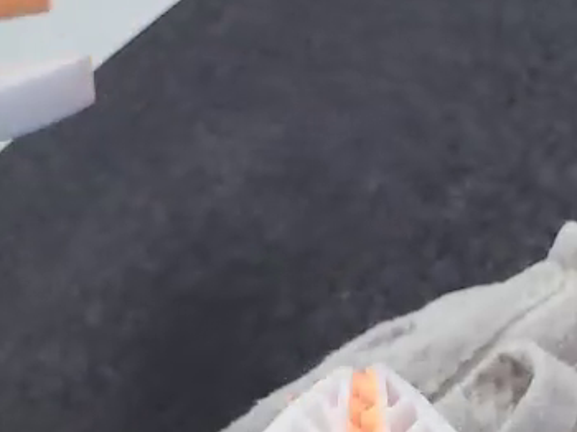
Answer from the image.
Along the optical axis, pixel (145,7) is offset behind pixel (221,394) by 18 cm.
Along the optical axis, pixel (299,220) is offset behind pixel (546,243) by 5 cm.
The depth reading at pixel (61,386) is 33 cm.
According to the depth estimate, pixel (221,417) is 29 cm from the camera.
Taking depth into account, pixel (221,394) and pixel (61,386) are 7 cm apart.
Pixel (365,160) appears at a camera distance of 33 cm.
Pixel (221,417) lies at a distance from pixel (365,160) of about 11 cm.
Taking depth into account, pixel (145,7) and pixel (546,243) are 29 cm apart.
